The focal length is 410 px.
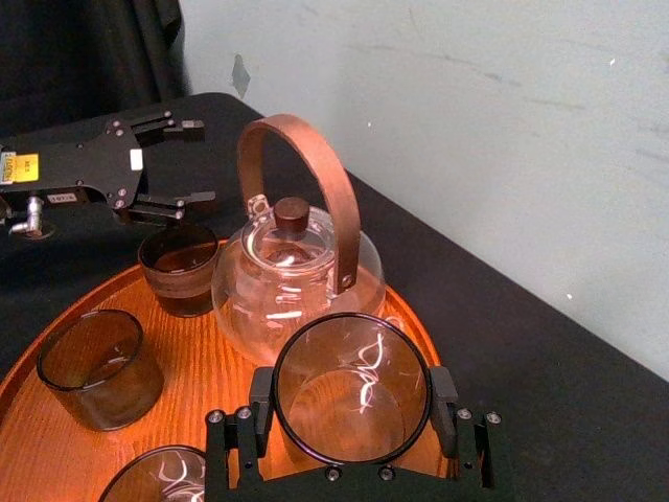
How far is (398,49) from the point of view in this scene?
431 mm

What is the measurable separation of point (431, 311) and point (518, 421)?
12.0 centimetres

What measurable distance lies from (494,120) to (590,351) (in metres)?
0.222

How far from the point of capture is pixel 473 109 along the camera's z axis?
38.8 centimetres

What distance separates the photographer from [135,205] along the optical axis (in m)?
0.312

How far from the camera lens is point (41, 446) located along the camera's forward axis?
28.5 cm

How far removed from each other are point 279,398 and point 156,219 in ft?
0.672

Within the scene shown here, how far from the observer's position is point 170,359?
0.343 m

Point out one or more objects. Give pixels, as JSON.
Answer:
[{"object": "glass", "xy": [350, 382]}]

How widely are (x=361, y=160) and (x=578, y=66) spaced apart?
0.296m

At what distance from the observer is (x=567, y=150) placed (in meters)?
0.334

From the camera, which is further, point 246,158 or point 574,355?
point 574,355

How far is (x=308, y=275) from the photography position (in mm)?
291

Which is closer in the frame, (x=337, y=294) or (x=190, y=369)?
(x=337, y=294)

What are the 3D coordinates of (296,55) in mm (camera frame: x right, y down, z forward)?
(-58, -288, 586)

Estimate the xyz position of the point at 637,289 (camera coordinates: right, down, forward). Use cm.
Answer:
(24.7, 2.6, 33.5)

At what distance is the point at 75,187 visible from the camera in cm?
30.9

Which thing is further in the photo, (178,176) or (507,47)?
(178,176)
